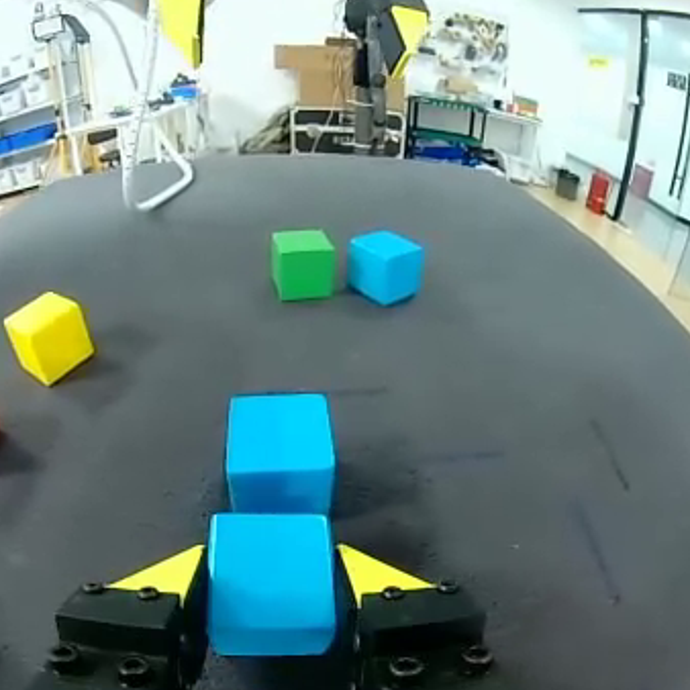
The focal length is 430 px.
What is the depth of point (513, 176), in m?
3.558
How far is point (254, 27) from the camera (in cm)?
285.8
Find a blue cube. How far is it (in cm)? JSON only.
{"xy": [270, 562], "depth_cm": 9.3}
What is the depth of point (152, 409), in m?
0.174
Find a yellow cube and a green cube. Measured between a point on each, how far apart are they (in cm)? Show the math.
Yellow cube: at (50, 329), depth ≈ 17.3 cm
Green cube: at (303, 258), depth ≈ 22.2 cm
Offset in the image plane ≈ 12.4 cm
Depth offset = 22.2 − 17.3 = 4.9 cm
Straight-line distance = √(offset in the image plane² + depth offset²) = √(12.4² + 4.9²) = 13.3 cm
